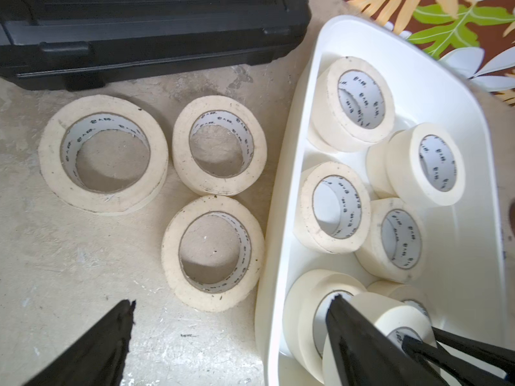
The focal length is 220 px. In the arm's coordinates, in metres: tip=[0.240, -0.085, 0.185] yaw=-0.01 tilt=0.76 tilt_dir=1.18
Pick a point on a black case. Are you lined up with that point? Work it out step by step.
Black case: at (129, 40)
Going straight down, the gripper lands at: (187, 269)
Offset right in the image ≈ -0.073 m
Offset up in the image ≈ 0.210 m
Image right, in the arm's axes = (cos(yaw), sin(yaw)) = (cos(-0.01), sin(-0.01)) = (1.000, -0.010)
Image up, in the arm's axes = (-sin(yaw), cos(yaw)) = (0.010, 1.000)
Move = offset right × image right + offset up × image up = -0.073 × (1.000, -0.010) + 0.210 × (0.010, 1.000) = (-0.071, 0.211) m
Target = tip + move = (0.240, -0.085) + (-0.071, 0.211) = (0.169, 0.126) m
Distance to move = √((-0.071)² + 0.211²) = 0.223 m
Lined up (within 0.02 m)? 0.223 ≥ 0.02, so no
